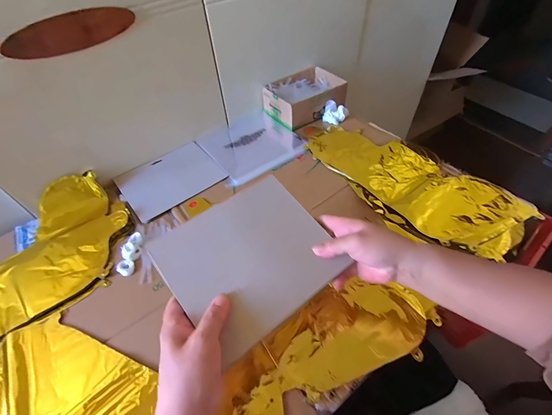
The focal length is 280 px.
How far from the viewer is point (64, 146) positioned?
1.907 feet

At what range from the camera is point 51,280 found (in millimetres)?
457

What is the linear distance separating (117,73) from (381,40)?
917mm

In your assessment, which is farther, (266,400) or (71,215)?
(71,215)

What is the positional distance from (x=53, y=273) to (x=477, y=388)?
1103 mm

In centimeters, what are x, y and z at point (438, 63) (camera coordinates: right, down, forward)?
(81.4, -72.2, 142.0)

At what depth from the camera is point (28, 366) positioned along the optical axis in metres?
0.38

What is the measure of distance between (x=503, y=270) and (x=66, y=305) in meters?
0.59

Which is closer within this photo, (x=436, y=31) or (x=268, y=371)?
(x=268, y=371)

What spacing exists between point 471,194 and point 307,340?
428 millimetres

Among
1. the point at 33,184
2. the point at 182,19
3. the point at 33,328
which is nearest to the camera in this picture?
the point at 33,328

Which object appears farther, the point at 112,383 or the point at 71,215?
the point at 71,215

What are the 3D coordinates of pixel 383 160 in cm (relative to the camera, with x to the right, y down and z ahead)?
(23.0, -10.0, 60.6)

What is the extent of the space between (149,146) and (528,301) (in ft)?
2.40

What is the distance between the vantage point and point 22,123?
529mm

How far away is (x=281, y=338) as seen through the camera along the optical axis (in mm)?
400

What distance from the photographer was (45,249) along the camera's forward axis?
1.652ft

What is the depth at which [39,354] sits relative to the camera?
1.280 feet

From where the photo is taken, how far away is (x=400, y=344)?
39.4cm

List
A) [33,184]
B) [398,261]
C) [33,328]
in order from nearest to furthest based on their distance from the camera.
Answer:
1. [398,261]
2. [33,328]
3. [33,184]

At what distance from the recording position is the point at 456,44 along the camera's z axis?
1.29 m

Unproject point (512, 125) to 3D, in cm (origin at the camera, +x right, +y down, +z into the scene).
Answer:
(179.0, -61.9, 214.3)

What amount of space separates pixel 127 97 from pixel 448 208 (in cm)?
70.9
